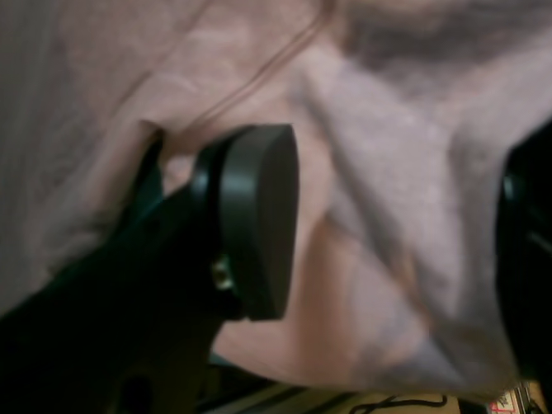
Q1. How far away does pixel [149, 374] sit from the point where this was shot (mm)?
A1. about 75 mm

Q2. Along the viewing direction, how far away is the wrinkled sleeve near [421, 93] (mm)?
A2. about 110 mm

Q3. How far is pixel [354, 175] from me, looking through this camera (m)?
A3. about 0.124 m

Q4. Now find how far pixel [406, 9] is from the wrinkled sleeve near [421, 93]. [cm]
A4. about 2.1 cm

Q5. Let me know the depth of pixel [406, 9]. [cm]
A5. about 10.3 cm

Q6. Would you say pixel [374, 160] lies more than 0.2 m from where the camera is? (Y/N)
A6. N

